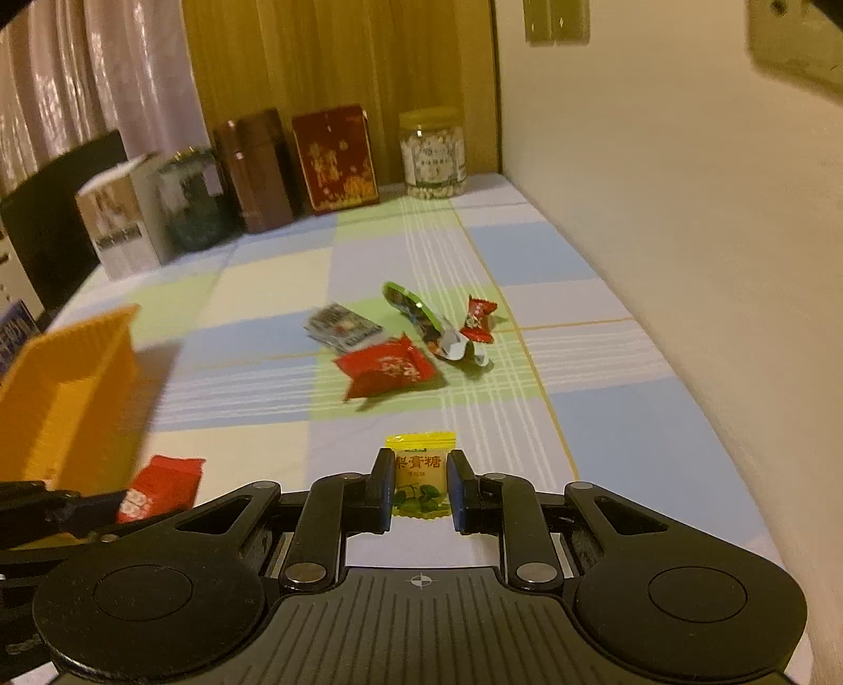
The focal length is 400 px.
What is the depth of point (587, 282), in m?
0.38
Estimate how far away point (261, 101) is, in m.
0.51
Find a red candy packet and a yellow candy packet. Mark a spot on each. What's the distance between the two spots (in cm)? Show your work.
Red candy packet: at (393, 364), depth ≈ 28.3 cm
Yellow candy packet: at (420, 496), depth ≈ 13.0 cm
Difference across the image ≈ 4.9 cm
Depth difference = 28.3 − 13.0 = 15.3 cm
Straight-line distance = √(difference across the image² + depth difference²) = √(4.9² + 15.3²) = 16.1 cm
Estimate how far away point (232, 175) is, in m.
0.51
